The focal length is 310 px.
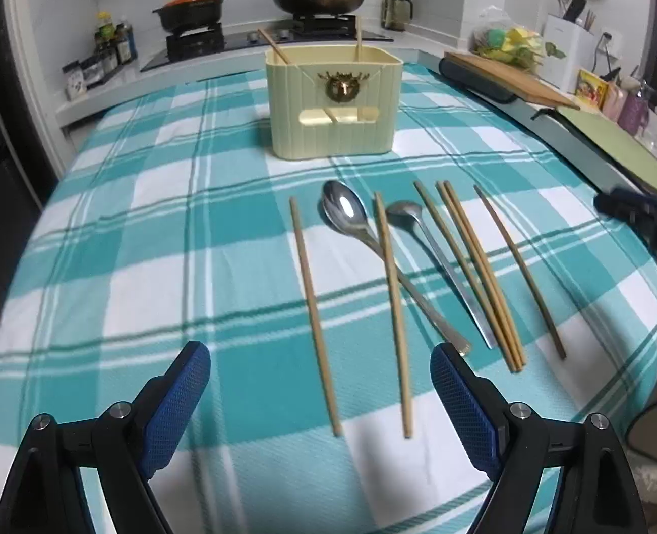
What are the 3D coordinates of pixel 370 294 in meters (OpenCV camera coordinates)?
(0.033, 0.021, 0.242)

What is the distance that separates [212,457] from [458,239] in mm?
277

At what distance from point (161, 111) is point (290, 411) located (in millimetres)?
608

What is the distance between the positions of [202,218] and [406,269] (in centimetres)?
20.4

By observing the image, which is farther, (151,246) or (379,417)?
(151,246)

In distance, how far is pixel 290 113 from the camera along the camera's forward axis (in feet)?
1.050

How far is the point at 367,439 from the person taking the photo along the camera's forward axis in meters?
0.169

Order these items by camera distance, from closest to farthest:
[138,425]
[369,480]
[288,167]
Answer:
[138,425] → [369,480] → [288,167]

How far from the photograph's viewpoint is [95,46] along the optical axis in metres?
0.648

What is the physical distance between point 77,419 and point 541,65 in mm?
1267

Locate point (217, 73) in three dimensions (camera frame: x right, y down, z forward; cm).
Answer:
(-26.8, -47.4, 62.0)

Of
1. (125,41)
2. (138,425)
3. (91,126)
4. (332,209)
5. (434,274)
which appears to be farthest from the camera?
(125,41)

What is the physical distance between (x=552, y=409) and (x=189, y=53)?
1.047 m

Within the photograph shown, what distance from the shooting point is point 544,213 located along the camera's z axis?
1.049ft

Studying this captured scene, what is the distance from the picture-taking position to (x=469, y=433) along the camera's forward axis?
7.7 cm

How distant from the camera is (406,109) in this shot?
1.603 ft

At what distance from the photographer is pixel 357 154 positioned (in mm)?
379

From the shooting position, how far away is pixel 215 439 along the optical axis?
6.47 inches

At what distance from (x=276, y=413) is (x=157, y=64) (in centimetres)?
88.9

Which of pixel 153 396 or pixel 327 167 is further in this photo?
pixel 327 167

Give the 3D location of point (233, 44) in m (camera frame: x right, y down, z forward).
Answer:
(-0.272, -0.647, 0.706)

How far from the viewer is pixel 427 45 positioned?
773mm
